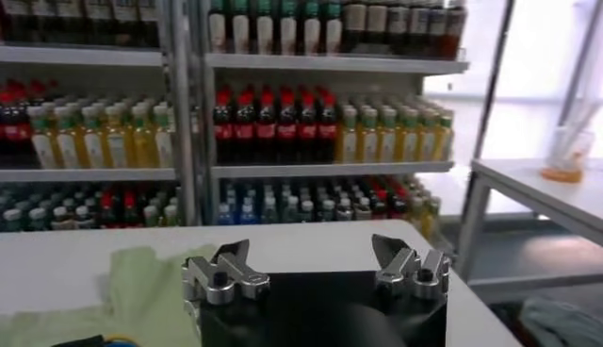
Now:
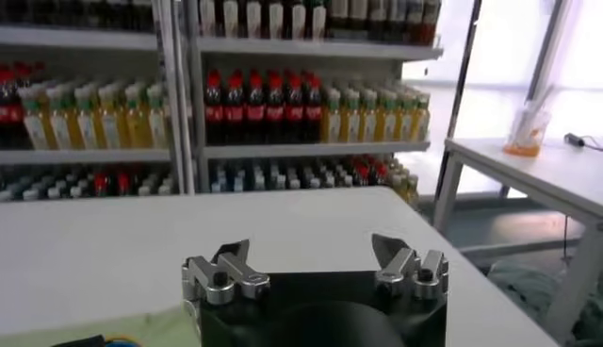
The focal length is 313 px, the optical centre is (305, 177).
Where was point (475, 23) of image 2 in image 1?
[506, 32]
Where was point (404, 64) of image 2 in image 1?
[426, 79]
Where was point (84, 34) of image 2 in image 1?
[92, 52]
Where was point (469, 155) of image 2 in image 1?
[499, 179]
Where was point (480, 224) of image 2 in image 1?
[512, 250]
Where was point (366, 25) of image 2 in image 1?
[385, 39]
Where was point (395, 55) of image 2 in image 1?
[416, 69]
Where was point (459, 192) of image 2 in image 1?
[488, 213]
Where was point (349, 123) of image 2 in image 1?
[365, 142]
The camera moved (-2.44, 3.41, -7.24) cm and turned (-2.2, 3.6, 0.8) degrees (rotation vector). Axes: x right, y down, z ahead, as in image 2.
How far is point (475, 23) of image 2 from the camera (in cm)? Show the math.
Match in image 1: (506, 32)
Lens distortion: small
Corrected for the turn = (506, 32) rotated by (2.2, -3.6, -0.8) degrees = (481, 20)
Parallax in x = 481 − 475 = 6 px, too small to triangulate
Estimated depth ≈ 104.5 cm
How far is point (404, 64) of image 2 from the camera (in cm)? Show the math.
Match in image 1: (426, 79)
Lens distortion: small
Corrected for the turn = (426, 79) rotated by (2.2, -3.6, -0.8) degrees = (404, 66)
Parallax in y = 66 − 64 = 2 px, too small to triangulate
Estimated depth ≈ 149.5 cm
